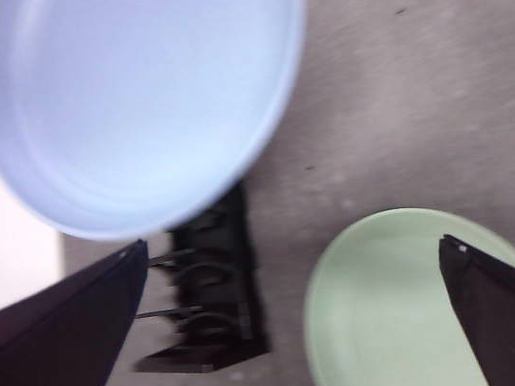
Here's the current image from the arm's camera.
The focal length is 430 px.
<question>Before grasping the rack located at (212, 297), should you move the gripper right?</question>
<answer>no</answer>
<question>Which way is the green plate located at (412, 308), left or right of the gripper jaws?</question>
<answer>right</answer>
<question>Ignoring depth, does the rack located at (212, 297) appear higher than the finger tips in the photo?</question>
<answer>no</answer>
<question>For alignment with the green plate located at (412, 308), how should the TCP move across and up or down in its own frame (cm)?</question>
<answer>right 9 centimetres, then down 16 centimetres</answer>
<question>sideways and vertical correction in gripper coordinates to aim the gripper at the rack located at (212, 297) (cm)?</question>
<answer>left 9 centimetres, then down 22 centimetres</answer>
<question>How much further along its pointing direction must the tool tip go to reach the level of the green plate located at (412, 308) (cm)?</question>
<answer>around 17 centimetres</answer>
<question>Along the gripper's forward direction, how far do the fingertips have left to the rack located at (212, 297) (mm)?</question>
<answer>around 261 millimetres</answer>
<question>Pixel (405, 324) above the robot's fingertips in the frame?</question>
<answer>no</answer>
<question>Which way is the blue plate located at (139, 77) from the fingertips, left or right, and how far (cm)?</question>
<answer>left 9 centimetres</answer>
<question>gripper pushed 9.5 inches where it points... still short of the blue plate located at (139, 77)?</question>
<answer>no</answer>
